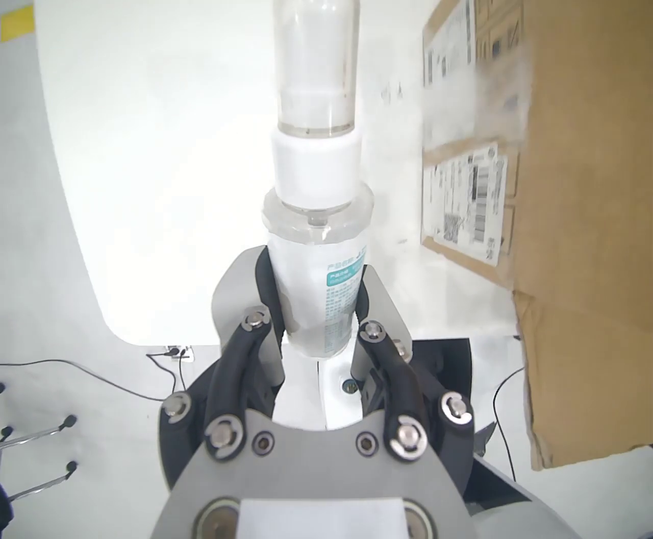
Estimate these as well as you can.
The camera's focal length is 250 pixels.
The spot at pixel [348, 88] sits 61 mm from the camera.
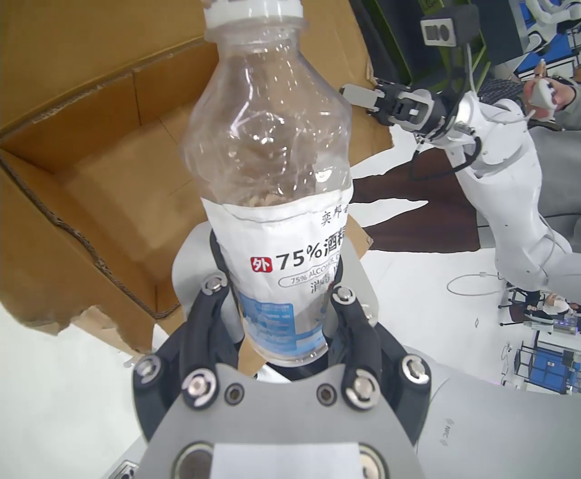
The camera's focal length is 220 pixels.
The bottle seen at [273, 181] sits 65 mm from the camera.
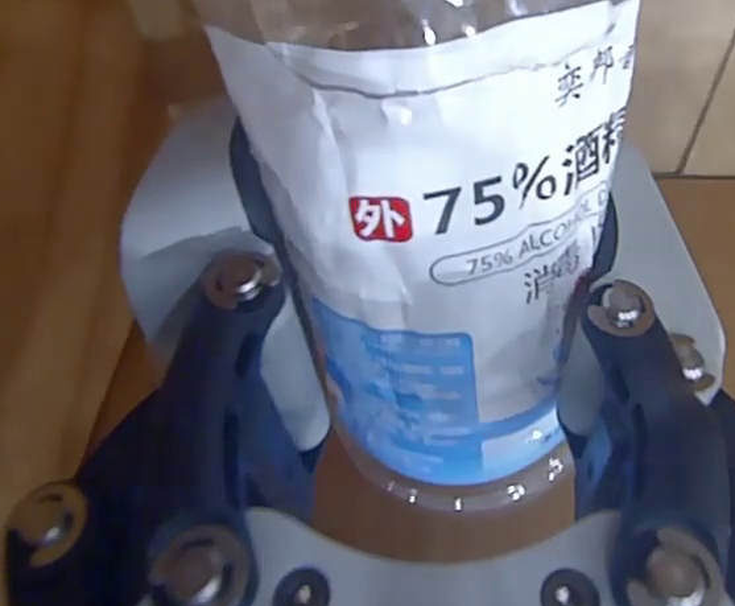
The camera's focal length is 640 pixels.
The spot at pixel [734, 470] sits 77 mm from the camera.
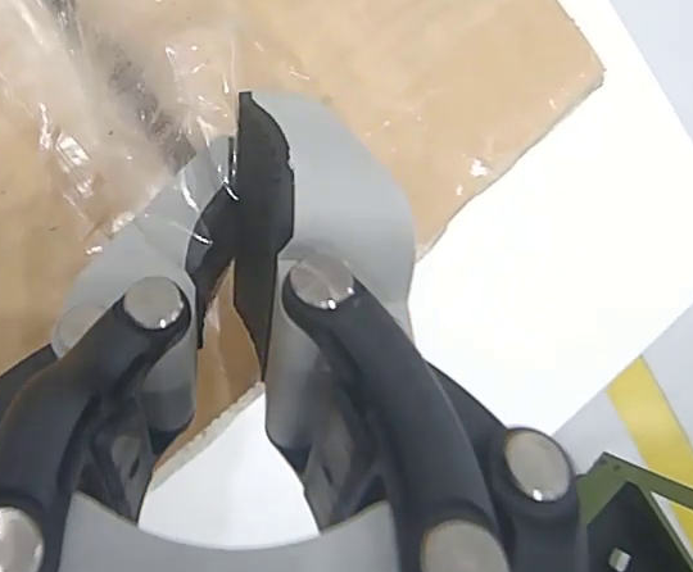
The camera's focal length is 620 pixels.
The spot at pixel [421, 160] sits 178 mm from the camera.
